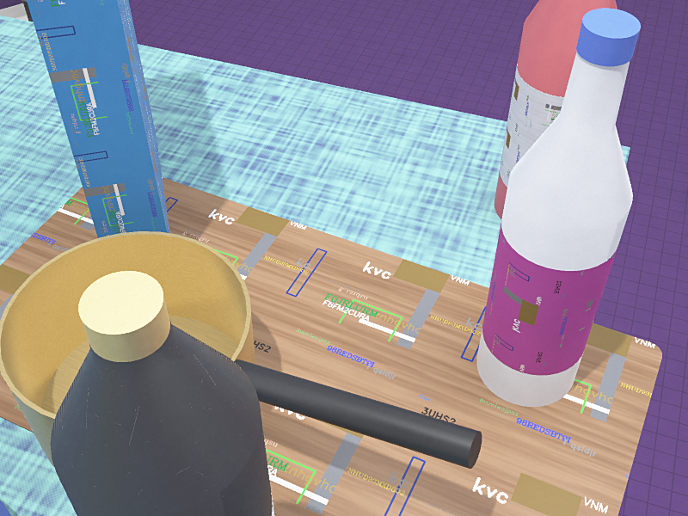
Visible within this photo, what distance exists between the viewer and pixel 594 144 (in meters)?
0.48

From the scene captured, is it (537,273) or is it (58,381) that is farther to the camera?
(58,381)

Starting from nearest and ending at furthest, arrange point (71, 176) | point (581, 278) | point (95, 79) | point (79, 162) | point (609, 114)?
point (609, 114) → point (581, 278) → point (95, 79) → point (79, 162) → point (71, 176)

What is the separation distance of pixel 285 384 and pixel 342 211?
11.47 inches

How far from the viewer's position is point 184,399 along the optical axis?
32.3cm

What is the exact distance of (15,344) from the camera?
0.59 meters

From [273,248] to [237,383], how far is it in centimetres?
40.4

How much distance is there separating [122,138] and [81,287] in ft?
0.39

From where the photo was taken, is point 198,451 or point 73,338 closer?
point 198,451

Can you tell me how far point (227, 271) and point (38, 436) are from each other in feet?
0.56

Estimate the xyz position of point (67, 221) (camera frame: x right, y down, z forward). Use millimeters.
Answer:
(-254, -34, 781)

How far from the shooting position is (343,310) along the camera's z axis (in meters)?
0.71

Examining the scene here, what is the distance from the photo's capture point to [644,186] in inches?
74.31

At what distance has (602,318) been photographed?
5.330 ft

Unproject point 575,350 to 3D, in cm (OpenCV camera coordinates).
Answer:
(16.4, 6.5, 60.1)

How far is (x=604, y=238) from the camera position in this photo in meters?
0.52

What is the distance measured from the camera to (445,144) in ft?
2.82
